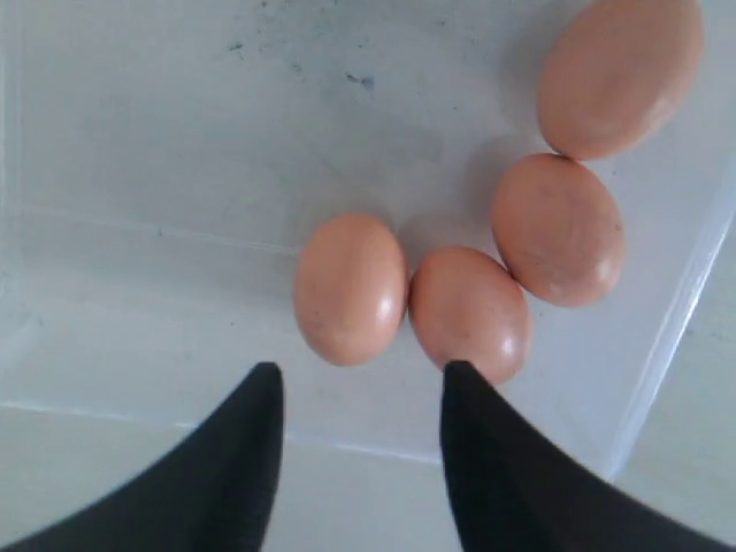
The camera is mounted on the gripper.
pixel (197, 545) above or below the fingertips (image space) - below
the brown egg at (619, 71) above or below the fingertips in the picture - above
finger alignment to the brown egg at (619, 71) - right by 7.6cm, up by 6.3cm
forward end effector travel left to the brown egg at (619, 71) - 7.5cm
